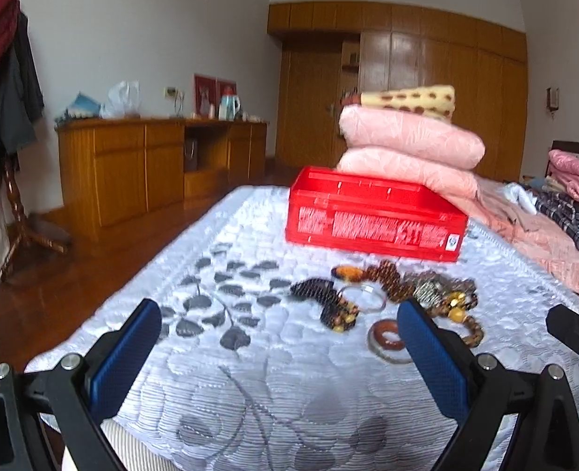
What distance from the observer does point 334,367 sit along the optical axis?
176 mm

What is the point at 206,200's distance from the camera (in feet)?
7.049

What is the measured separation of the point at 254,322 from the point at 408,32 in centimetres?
391.5

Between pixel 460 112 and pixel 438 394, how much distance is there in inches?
149.50

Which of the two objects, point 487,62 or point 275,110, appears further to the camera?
point 275,110

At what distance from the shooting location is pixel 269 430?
13.4 centimetres

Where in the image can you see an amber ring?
[390,331]

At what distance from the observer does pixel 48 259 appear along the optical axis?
1125 millimetres

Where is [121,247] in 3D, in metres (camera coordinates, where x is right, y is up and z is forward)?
(-0.903, -0.072, 1.366)

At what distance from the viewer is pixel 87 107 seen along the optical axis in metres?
1.296

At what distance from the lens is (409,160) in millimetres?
1102

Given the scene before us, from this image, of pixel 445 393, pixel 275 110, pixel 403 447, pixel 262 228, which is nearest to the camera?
pixel 445 393

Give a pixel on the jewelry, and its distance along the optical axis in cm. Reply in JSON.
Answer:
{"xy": [394, 297], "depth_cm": 25.9}

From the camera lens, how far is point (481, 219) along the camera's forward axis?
2.881 ft

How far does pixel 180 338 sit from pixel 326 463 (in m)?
0.128

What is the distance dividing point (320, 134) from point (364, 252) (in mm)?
4050

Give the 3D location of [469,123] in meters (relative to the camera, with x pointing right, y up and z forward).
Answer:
(2.243, 1.350, 2.856)

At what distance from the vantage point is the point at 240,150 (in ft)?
8.666

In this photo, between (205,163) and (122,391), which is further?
(205,163)
